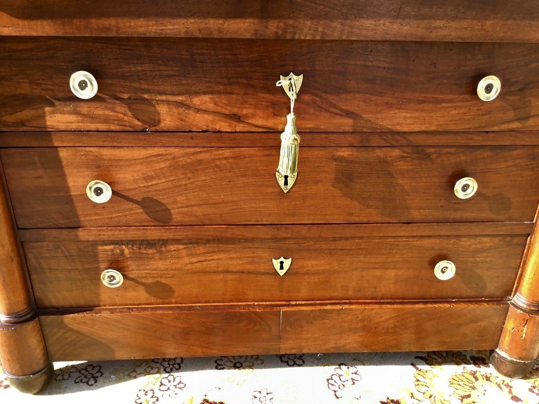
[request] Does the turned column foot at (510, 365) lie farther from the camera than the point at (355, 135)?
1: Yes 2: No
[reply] 1
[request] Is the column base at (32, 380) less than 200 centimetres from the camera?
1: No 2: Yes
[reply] 2
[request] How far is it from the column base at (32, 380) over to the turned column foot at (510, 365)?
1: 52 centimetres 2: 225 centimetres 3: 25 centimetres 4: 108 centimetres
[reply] 4
